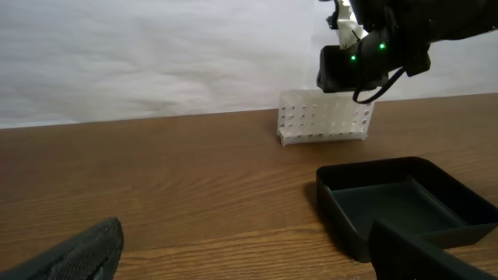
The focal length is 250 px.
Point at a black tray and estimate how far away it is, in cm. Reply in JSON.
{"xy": [400, 190], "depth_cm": 37.8}
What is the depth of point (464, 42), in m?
0.666
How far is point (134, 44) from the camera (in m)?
0.535
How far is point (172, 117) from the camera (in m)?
0.621
